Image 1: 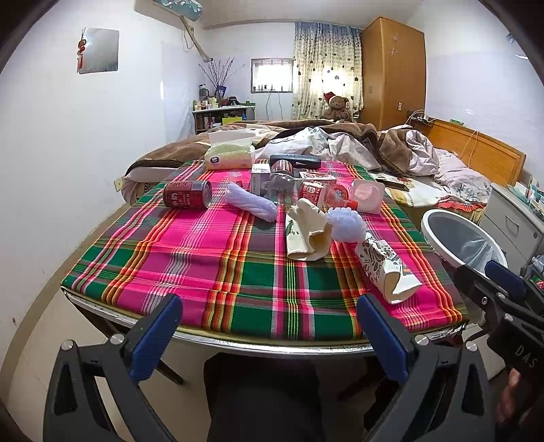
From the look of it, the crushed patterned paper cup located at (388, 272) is 16.8cm from the camera.
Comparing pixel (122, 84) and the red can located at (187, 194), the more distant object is pixel (122, 84).
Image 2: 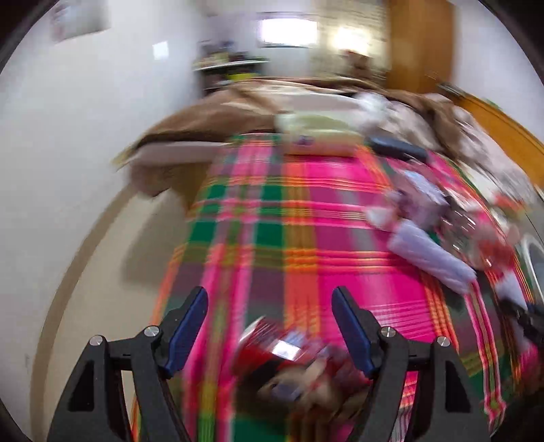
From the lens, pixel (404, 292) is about 16.9cm away.
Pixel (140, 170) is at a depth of 52.6cm.
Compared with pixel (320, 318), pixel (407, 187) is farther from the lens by 5.7cm.
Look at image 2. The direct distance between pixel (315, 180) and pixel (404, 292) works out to 19.5cm.
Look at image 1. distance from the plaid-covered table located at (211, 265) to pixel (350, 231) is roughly 16.4cm
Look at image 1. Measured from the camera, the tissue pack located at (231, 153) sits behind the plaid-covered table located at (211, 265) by 28.9cm.
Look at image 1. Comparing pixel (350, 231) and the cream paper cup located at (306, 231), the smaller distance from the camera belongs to pixel (350, 231).
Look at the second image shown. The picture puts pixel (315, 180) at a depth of 29.3cm.
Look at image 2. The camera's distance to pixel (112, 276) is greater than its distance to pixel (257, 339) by 70.6cm.
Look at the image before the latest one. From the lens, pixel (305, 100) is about 229.3cm away.
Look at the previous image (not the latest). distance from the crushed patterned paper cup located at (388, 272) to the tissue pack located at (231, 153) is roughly 49.7cm
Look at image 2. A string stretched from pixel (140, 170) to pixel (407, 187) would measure 65.5cm.
